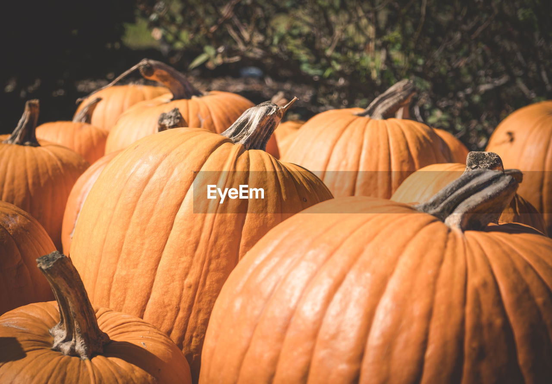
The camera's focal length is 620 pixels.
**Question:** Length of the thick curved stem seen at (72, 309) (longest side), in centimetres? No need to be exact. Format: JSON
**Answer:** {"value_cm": 12}

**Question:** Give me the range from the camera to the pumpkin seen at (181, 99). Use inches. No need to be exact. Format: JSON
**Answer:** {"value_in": 48}

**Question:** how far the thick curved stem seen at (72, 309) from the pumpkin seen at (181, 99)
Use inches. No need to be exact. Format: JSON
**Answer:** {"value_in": 26}

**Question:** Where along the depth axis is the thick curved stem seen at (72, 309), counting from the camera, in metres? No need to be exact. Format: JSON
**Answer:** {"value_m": 0.64}

